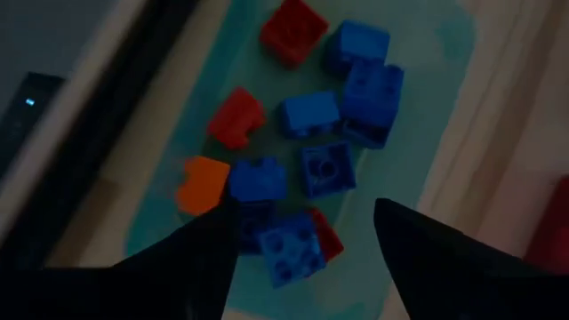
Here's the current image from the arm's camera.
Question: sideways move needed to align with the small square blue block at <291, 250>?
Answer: left 0.8 centimeters

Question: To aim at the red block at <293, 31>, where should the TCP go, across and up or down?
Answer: left 0.6 centimeters; up 7.1 centimeters

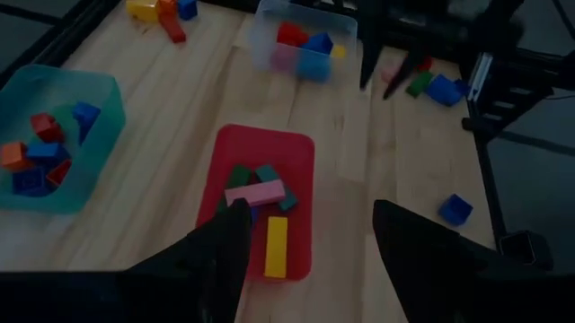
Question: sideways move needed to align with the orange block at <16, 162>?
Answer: left 34.0 centimeters

